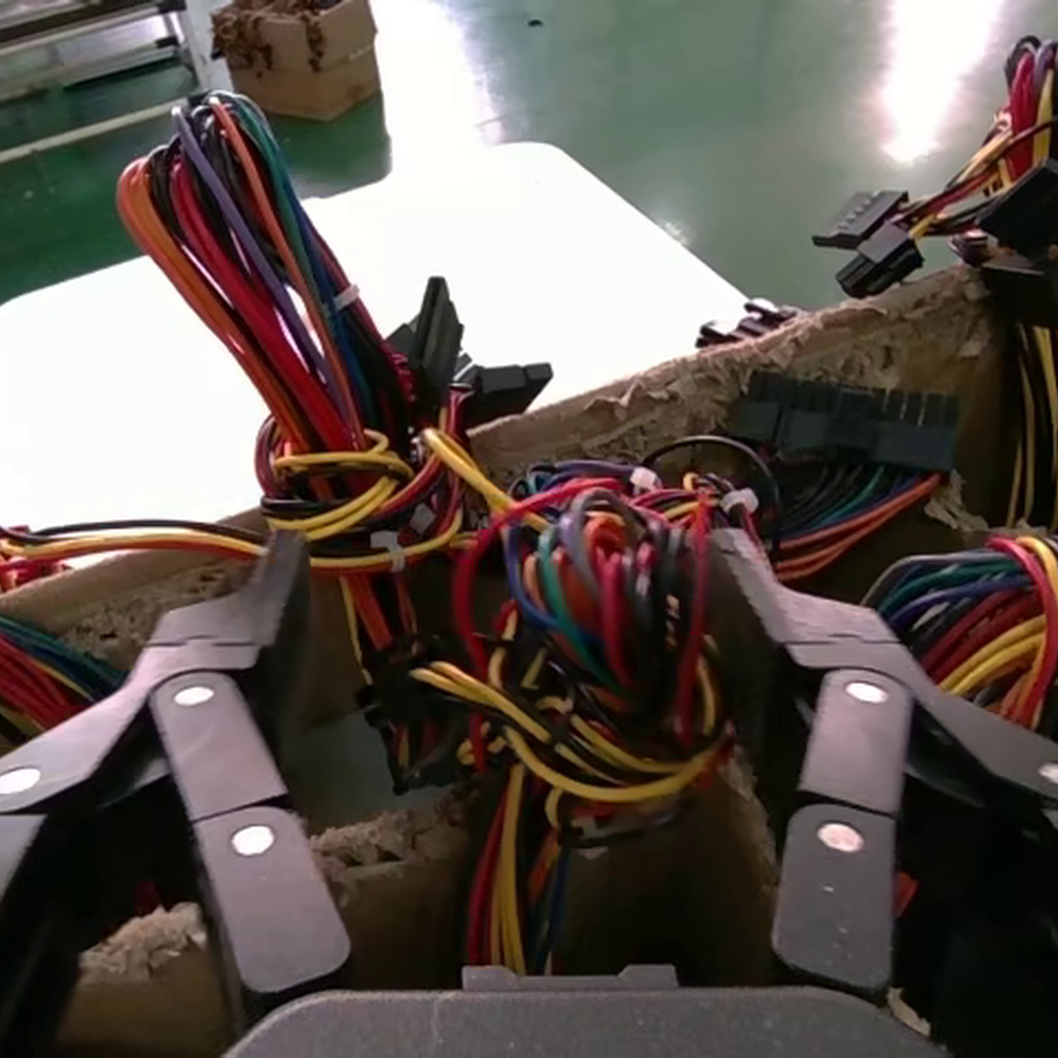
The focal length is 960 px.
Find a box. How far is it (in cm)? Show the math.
Position in the image: (294, 45)
Endpoints: (225, 60), (375, 60)
Apparent size = 375 - 225 = 150 px
True size: about 42.4 cm
Depth = focal length * true size / apparent size = 960 * 42.4 / 150 = 271.4 cm
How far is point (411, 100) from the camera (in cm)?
269.0
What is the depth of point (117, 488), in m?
0.663
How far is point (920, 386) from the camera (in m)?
0.251
